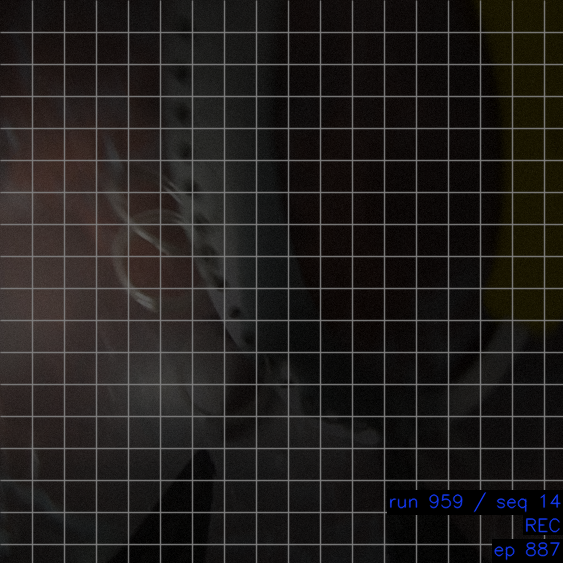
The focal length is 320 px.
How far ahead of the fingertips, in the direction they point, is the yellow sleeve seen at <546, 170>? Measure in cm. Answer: 0.9 cm
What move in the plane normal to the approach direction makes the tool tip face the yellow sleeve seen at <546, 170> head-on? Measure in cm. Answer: right 5.6 cm; up 7.7 cm
